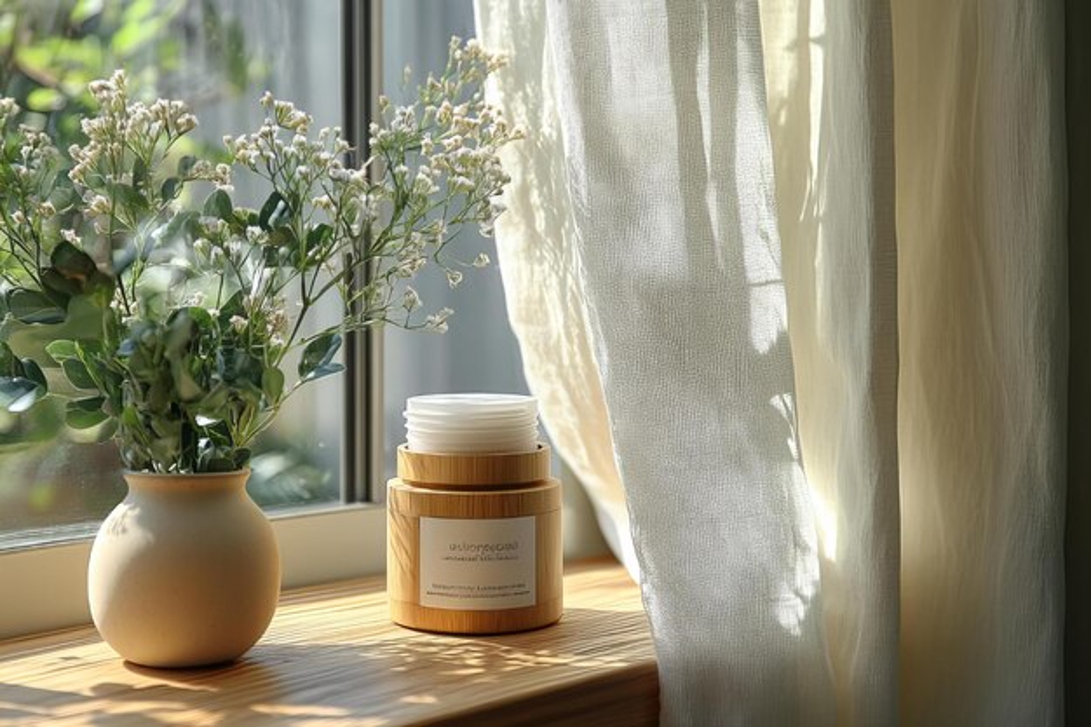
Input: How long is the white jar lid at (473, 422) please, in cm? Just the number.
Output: 6.4
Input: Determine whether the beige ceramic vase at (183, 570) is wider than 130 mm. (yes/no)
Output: No.
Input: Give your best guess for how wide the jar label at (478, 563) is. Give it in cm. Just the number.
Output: 5.4
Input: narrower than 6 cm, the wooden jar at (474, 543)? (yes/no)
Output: No.
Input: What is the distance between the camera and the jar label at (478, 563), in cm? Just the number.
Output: 105.2
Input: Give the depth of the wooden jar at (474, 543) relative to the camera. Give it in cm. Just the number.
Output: 105.1
